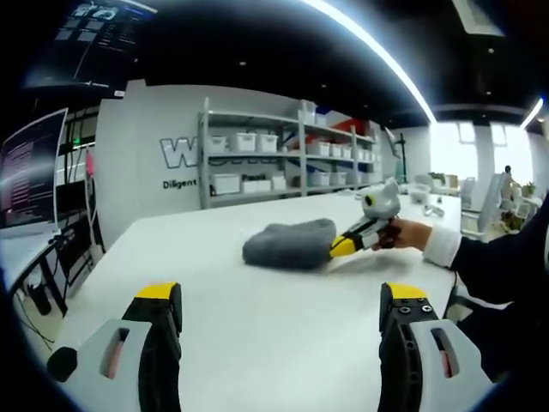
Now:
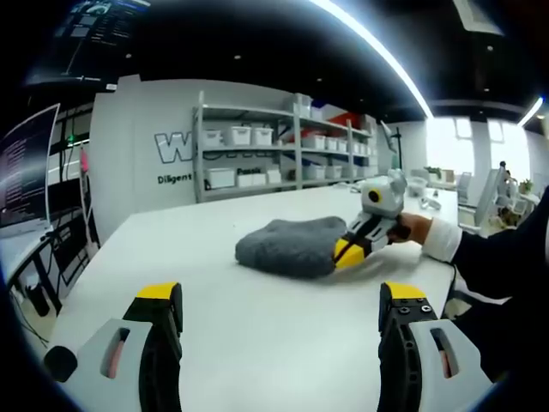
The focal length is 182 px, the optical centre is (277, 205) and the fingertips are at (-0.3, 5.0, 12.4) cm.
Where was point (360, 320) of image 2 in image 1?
[360, 320]
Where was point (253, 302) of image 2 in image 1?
[258, 304]
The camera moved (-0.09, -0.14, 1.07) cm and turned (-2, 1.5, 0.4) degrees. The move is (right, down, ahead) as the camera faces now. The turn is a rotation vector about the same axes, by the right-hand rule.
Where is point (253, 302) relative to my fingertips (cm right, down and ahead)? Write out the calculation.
In image 1: (258, 304)
Lens distortion: too large to triangulate
Depth ≈ 23.4 cm
Right of the camera ≈ -3.5 cm
Down from the camera ≈ 14.0 cm
From the fingertips = (right, down, depth) - fingertips = (-3.5, 14.0, 23.4) - (-0.3, 5.0, 12.4) = (-3.2, 9.0, 11.0) cm
Between the fingers? no
